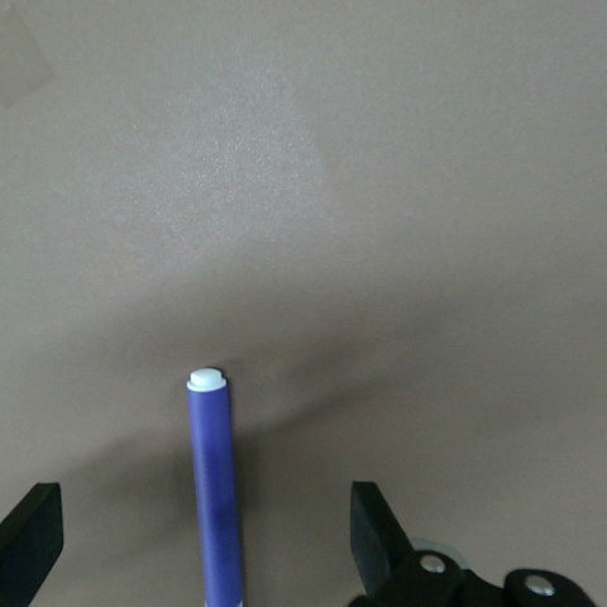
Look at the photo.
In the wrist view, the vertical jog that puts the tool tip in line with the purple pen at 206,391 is 0.030 m up.
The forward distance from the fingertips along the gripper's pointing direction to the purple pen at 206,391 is 0.021 m.
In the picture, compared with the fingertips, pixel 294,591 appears lower.
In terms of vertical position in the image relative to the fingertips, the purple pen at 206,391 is further up.
